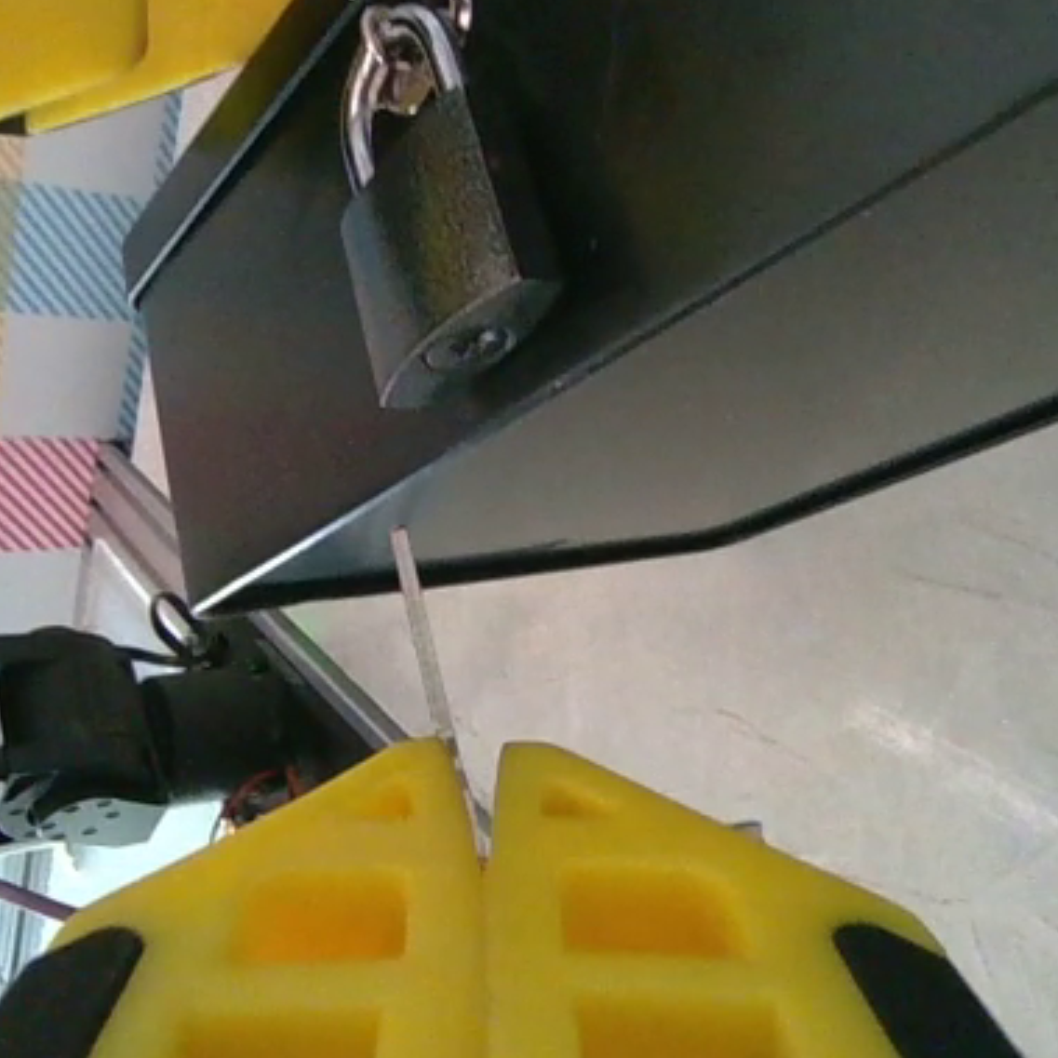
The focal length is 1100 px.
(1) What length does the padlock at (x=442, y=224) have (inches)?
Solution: I'd say 2in.
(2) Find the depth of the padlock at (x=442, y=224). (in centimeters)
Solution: Close to 13cm.
